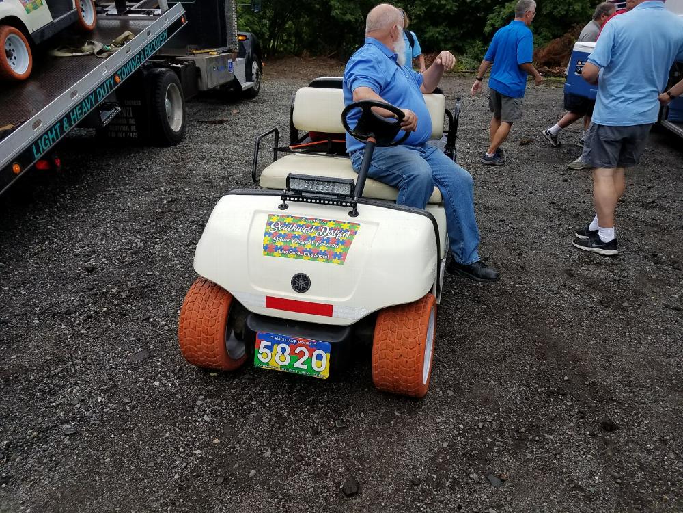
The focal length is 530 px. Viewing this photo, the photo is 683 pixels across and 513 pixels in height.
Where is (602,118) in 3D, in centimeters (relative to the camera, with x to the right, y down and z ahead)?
(189, -100, 387)

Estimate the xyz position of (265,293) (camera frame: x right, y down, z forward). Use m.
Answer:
(-0.34, 0.16, 2.36)

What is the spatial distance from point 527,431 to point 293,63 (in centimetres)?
1312

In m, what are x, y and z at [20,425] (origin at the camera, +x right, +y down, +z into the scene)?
(-1.43, 0.75, 2.39)

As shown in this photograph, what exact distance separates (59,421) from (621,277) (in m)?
3.57

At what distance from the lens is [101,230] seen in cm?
435

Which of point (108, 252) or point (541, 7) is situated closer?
point (108, 252)

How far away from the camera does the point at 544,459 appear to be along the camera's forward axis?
2.23m

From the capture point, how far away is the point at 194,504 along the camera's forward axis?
202cm

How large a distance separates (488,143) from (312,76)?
6.73 m

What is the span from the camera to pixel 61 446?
227cm

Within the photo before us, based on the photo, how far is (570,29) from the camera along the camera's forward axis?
13188mm

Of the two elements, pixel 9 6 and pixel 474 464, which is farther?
pixel 9 6

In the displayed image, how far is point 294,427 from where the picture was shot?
240cm

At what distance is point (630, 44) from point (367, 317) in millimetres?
2787

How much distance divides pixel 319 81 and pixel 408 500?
3255 mm

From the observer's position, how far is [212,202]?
4.90 meters

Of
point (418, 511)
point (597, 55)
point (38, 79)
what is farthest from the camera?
point (38, 79)

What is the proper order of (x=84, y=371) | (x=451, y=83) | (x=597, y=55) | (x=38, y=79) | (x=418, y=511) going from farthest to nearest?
(x=451, y=83) > (x=38, y=79) > (x=597, y=55) > (x=84, y=371) > (x=418, y=511)

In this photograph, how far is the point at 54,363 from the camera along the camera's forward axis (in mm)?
2801

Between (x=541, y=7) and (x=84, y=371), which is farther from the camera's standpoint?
(x=541, y=7)

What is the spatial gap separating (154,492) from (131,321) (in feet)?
4.39

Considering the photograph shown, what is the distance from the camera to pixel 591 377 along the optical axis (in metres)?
2.74
